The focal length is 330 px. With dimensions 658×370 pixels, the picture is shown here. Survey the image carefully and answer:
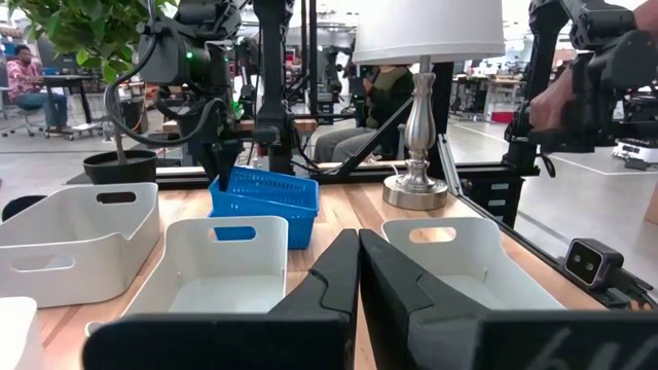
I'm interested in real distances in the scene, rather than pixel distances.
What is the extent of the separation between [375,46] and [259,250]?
14.09 inches

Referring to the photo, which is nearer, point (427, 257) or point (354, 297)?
point (354, 297)

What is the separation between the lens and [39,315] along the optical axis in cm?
35.7

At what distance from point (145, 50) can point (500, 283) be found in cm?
51.4

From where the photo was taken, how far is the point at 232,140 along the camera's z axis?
489 millimetres

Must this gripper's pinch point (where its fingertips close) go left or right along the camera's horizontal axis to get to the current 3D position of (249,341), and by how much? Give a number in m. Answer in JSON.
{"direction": "left", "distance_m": 0.019}

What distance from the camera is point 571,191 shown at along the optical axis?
316.2cm

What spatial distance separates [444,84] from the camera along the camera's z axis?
28.02 inches

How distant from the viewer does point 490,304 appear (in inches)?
14.84

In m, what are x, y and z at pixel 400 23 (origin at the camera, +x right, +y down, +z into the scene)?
(0.103, -0.245, 0.493)

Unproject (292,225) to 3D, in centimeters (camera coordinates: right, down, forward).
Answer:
(-5.5, 5.4, 47.3)

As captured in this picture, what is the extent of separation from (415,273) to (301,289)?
2.5 centimetres

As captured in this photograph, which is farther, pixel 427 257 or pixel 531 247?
pixel 531 247

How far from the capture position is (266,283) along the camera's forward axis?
0.416 m

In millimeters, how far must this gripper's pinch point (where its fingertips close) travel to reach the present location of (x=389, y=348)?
40

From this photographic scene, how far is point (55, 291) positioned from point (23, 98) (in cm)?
543.0

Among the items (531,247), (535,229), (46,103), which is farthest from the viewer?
(46,103)

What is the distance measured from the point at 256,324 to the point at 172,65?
45.5 centimetres

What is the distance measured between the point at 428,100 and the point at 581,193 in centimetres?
331.4

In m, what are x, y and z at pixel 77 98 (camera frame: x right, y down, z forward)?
(-3.595, -1.269, 4.665)

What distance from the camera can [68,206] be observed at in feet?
1.620

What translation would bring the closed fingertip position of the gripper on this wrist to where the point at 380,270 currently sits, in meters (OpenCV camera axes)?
(0.001, 0.000, -0.033)

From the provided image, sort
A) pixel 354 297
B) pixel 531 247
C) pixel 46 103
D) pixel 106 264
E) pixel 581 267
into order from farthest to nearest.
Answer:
pixel 46 103
pixel 531 247
pixel 581 267
pixel 106 264
pixel 354 297

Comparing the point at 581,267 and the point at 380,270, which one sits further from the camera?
the point at 581,267

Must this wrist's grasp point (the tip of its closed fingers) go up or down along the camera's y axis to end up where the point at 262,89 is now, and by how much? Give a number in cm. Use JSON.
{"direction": "up", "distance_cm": 16.3}

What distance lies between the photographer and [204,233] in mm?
409

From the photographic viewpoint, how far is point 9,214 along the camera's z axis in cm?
53.9
